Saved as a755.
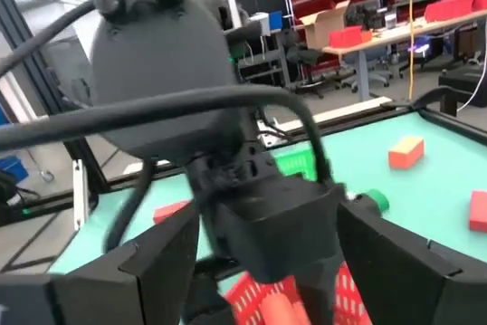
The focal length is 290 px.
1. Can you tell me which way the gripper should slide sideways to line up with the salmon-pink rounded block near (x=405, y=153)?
right
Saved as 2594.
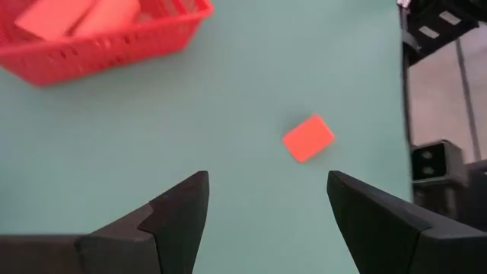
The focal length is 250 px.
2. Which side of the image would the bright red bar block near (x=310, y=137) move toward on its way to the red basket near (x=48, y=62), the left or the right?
left
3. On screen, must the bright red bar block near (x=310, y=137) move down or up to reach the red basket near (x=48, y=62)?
up
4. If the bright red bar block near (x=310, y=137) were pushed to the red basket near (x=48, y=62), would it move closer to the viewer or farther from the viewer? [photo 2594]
closer
